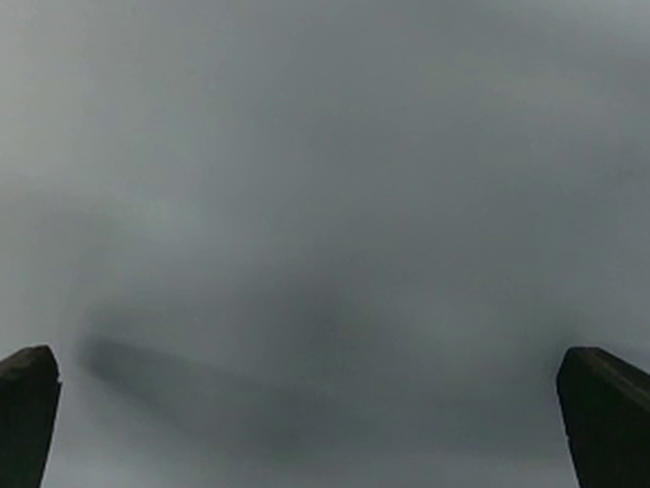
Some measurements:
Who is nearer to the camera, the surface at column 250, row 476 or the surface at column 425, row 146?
surface at column 425, row 146

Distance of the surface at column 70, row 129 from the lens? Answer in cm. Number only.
14.5

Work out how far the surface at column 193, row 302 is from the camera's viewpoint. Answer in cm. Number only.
15.5

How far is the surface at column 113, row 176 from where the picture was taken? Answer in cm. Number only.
14.8

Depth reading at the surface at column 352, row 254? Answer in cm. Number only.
14.9

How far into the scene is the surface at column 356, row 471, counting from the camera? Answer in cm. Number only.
16.4

